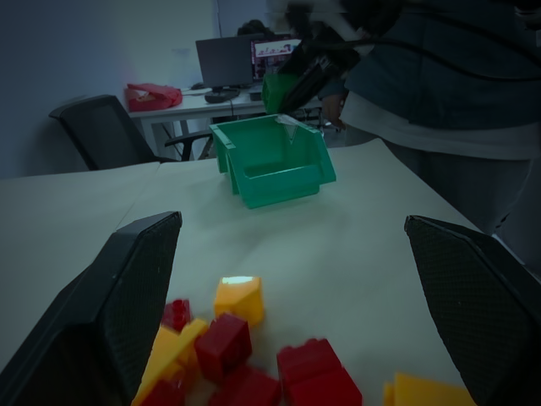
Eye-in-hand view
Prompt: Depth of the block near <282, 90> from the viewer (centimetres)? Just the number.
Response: 39.8

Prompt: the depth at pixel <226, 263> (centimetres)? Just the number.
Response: 34.0

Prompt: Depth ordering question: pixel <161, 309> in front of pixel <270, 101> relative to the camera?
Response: Yes

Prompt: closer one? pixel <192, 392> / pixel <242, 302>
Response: pixel <192, 392>

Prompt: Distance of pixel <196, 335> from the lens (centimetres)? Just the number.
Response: 21.3

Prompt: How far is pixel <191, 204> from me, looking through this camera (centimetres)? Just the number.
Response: 48.6

